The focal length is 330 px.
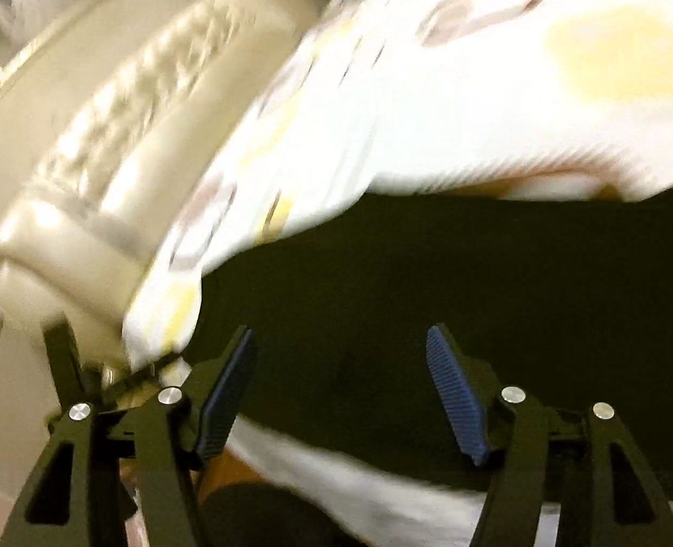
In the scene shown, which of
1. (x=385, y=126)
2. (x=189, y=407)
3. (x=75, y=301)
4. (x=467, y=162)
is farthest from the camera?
(x=75, y=301)

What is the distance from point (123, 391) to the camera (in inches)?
9.06

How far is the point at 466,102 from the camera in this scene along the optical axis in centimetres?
32.0

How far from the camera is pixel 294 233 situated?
0.403 m

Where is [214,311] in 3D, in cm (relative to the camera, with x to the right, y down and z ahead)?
(-17.2, 5.5, 44.0)

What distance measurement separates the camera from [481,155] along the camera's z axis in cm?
27.1

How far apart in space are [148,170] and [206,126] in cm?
27.5

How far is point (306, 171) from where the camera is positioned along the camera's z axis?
50.7cm

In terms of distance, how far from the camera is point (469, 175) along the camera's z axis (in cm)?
27.1

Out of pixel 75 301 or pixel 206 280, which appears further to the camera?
pixel 75 301

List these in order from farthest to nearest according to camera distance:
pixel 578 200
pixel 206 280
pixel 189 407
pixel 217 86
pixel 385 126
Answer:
pixel 217 86 > pixel 206 280 > pixel 385 126 > pixel 578 200 > pixel 189 407

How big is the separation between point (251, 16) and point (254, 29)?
97mm

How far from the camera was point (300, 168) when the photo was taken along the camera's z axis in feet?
1.735

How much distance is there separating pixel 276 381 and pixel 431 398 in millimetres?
162

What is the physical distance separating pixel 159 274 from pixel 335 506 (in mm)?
794

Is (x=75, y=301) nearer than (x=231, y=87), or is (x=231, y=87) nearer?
(x=75, y=301)

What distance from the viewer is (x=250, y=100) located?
1.157 metres

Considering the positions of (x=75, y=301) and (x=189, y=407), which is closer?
(x=189, y=407)

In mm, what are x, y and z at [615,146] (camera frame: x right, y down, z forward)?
(218, -94, 173)

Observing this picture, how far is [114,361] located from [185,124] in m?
0.862

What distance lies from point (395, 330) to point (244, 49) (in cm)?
142.4

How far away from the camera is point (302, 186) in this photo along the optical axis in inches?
19.17

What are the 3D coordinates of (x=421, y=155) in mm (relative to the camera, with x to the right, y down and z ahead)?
(92, -126, 330)
